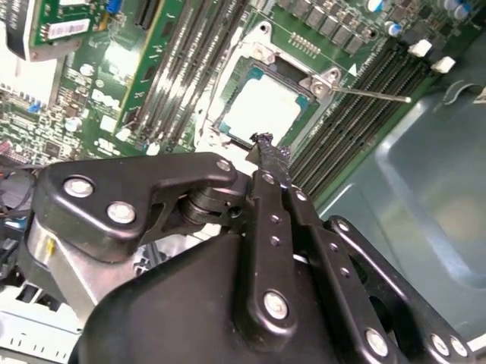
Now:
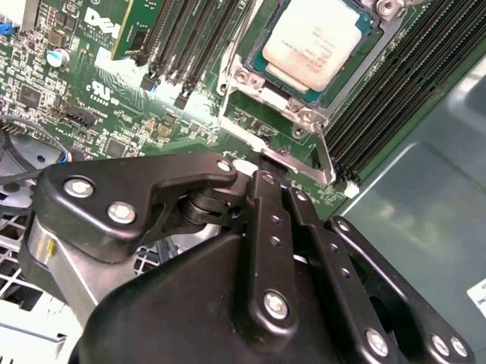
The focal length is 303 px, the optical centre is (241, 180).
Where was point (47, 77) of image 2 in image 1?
[65, 136]
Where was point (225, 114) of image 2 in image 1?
hidden
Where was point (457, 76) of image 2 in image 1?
[382, 134]
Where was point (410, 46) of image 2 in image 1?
[341, 114]
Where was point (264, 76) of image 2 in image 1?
[229, 136]
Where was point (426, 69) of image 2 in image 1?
[355, 130]
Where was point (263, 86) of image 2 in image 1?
[229, 142]
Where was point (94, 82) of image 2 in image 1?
[100, 139]
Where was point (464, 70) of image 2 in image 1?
[387, 130]
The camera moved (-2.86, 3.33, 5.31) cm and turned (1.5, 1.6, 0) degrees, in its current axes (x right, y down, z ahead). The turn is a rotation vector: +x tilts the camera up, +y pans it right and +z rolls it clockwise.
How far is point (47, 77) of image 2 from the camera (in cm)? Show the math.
Match in image 1: (65, 136)
Lens distortion: small
With the camera's turn undone = (65, 136) rotated by (-1.5, -1.6, 0) degrees = (54, 143)
Disparity in y = 143 − 77 = 66 px
Pixels from centre = 143 − 180 = -37 px
Depth = (focal length × move down − pixels from centre × move ahead) ÷ disparity = (303 × 3.33 − (-37) × 5.31) ÷ 66 = (1008.99 − (-196.47)) ÷ 66 = 1205.46 ÷ 66 = 18.3 cm
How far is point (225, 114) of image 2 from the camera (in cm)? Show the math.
Match in image 1: hidden, so can't triangulate
Depth by eye ≈ 19.2 cm
